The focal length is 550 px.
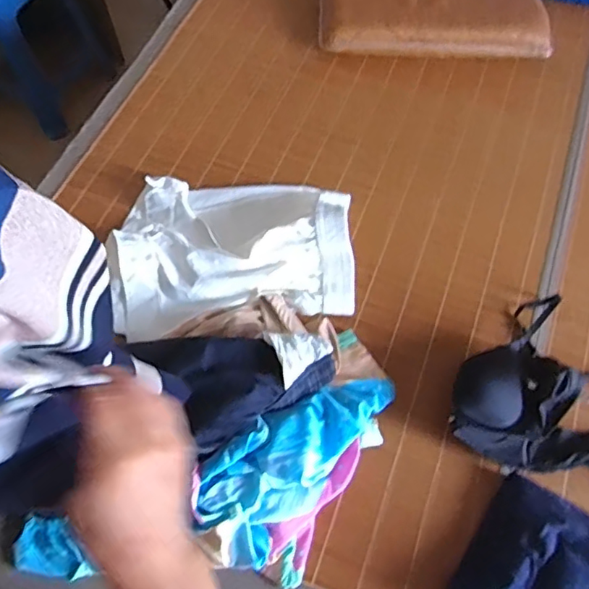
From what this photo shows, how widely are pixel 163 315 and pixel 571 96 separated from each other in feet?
3.052

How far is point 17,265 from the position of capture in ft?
0.997

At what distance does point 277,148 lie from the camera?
1072mm

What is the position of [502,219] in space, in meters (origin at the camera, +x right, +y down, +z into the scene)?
(0.377, -0.135, 0.981)

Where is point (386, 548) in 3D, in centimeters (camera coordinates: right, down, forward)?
(12.7, 34.8, 75.0)

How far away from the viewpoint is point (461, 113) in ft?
3.636

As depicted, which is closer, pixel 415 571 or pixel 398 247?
pixel 415 571

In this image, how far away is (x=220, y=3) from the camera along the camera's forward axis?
1.230 meters

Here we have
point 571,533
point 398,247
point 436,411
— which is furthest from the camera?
point 398,247

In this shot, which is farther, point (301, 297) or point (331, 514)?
point (301, 297)

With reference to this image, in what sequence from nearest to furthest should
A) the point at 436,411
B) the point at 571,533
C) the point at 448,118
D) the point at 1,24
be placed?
1. the point at 571,533
2. the point at 436,411
3. the point at 448,118
4. the point at 1,24

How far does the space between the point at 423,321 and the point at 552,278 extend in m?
0.254

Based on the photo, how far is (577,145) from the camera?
1.052m

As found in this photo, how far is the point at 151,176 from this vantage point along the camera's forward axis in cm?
102.0

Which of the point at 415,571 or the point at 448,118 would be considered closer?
the point at 415,571

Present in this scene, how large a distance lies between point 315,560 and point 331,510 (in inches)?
2.63

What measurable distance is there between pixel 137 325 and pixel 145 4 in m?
1.592

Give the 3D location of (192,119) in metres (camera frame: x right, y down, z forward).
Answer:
(-0.195, -0.338, 1.075)

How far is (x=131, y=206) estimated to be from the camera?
1000mm

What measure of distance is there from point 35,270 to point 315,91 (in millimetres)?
925

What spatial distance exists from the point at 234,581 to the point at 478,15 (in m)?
1.157

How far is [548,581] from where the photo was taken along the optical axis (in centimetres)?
70.6

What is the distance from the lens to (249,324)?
85.2 centimetres
